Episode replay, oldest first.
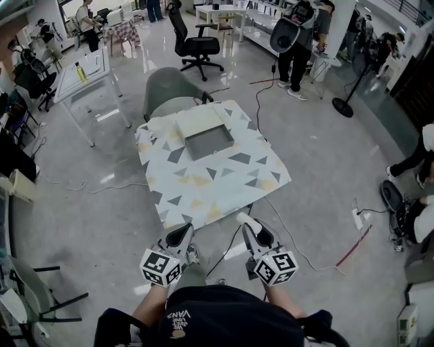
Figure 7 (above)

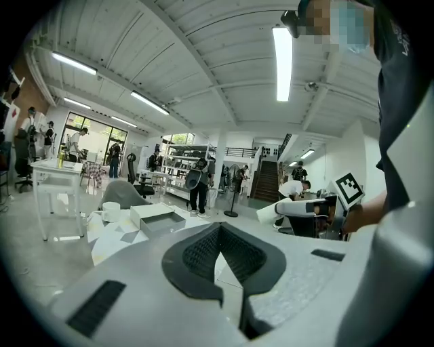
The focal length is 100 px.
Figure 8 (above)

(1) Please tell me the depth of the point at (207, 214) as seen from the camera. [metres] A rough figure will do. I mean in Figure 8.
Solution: From the lens, the point at (207, 214) is about 2.6 meters away.
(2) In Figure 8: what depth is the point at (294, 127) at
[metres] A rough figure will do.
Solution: Looking through the camera, the point at (294, 127) is about 2.5 meters away.
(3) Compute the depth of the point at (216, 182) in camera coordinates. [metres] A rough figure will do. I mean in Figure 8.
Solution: The estimated depth of the point at (216, 182) from the camera is 3.3 meters.
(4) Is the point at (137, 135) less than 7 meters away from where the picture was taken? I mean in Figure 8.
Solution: yep
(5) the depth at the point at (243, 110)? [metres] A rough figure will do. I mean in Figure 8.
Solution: Along the camera's viewing axis, the point at (243, 110) is 2.6 meters out.
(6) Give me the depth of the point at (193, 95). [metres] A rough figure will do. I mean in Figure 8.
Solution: The z-distance from the camera to the point at (193, 95) is 2.3 meters.
